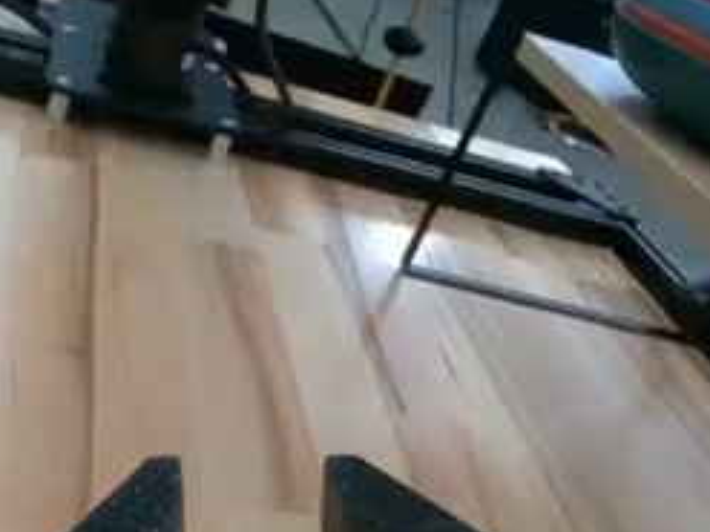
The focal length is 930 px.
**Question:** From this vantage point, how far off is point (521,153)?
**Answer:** about 78.2 centimetres

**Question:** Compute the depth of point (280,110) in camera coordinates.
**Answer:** about 66.1 centimetres

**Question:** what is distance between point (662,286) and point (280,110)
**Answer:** about 28.4 centimetres

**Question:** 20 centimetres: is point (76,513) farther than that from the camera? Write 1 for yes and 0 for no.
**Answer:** 1

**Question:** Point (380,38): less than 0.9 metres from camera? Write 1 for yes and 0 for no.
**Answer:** 0

